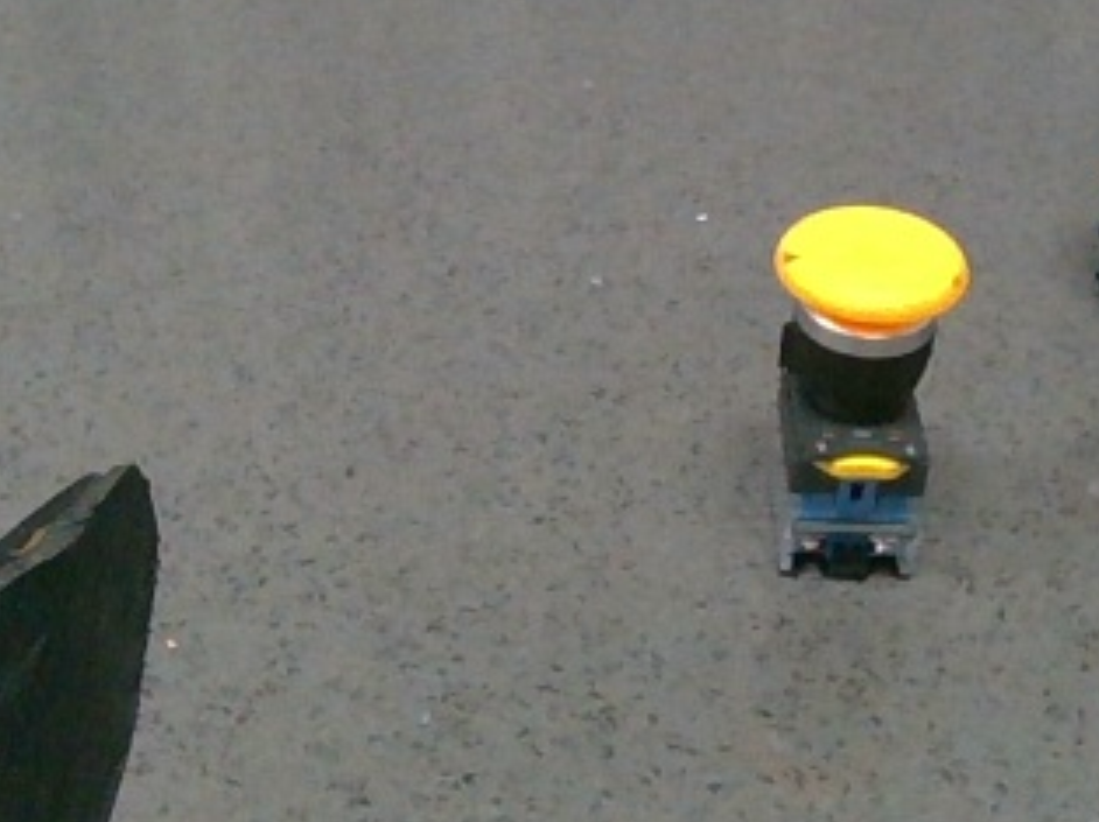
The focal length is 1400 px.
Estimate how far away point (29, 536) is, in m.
0.09
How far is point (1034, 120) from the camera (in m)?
0.51
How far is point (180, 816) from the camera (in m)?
0.25
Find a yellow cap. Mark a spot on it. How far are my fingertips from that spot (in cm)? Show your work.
Where the fingertips would meet: at (702, 500), depth ≈ 10.2 cm
Yellow cap: at (873, 271), depth ≈ 28.2 cm
Ahead = object depth - fingertip depth = 28.2 - 10.2 = 18.0 cm
Right of the fingertips ≈ 5.0 cm
Down from the fingertips ≈ -0.8 cm
Total distance = √(ahead² + right² + down²) = √(18.0² + 5.0² + (-0.8)²) = 18.7 cm
